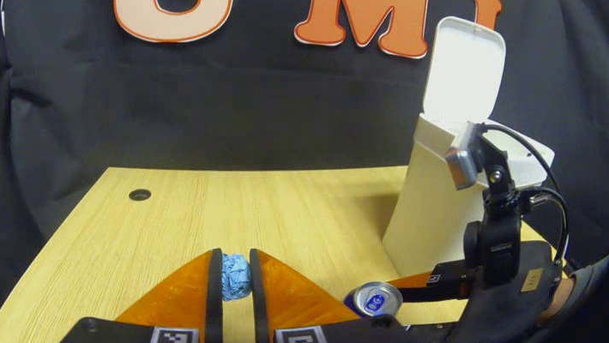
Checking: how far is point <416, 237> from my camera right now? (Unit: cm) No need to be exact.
About 45 centimeters
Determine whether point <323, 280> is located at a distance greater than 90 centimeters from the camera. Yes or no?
No
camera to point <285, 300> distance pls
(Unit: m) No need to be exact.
About 0.09 meters
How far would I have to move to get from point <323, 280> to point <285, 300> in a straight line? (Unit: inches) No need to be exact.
About 16 inches
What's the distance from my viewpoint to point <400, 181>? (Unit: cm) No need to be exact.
About 81 centimeters
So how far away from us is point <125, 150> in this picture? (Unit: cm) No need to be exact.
About 58 centimeters
